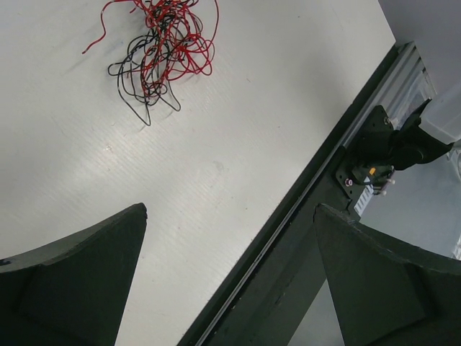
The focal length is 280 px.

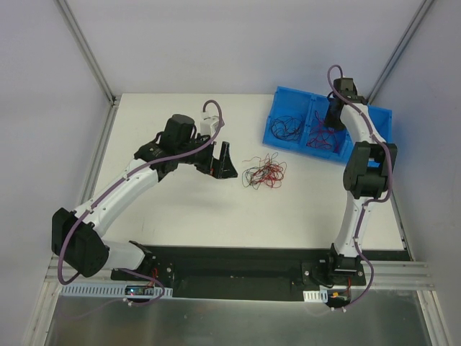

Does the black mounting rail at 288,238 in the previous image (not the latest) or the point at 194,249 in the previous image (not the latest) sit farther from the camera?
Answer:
black mounting rail at 288,238 in the previous image (not the latest)
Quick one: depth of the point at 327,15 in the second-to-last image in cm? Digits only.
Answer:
48.6
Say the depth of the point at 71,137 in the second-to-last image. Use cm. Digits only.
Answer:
29.0
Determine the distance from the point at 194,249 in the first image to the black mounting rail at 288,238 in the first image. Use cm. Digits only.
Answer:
15.8
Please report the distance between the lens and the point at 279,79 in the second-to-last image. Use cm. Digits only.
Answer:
43.3
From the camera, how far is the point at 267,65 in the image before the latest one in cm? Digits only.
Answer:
42.0
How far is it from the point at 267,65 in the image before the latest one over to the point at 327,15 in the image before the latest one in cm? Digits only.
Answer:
17.2
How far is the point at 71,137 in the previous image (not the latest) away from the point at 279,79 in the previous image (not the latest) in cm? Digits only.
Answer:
29.9
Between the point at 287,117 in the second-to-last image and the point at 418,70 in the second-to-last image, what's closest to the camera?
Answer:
point at 287,117 in the second-to-last image
